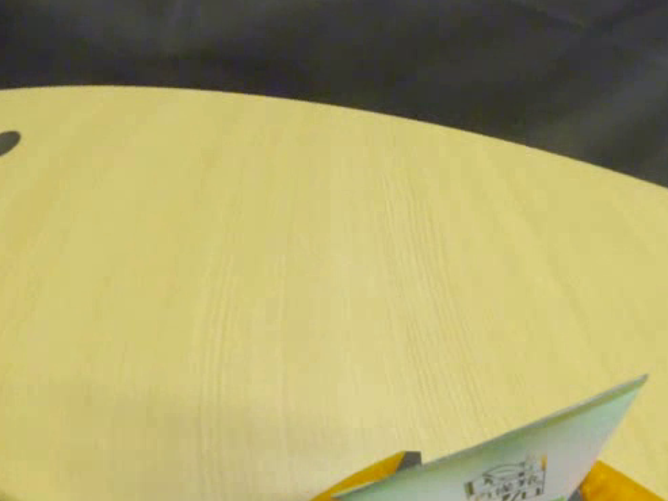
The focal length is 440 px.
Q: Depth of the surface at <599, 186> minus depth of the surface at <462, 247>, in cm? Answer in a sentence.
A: The difference in camera distance, the surface at <599, 186> minus the surface at <462, 247>, is 14.9 centimeters.
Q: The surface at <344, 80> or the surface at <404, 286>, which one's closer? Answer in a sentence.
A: Of the surface at <404, 286> and the surface at <344, 80>, the shallower in depth is the surface at <404, 286>.
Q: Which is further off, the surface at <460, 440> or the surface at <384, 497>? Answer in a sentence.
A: Between the surface at <460, 440> and the surface at <384, 497>, the more distant from the lens is the surface at <460, 440>.
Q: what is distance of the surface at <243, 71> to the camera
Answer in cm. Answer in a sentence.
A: The camera depth at the surface at <243, 71> is 69.4 centimeters.
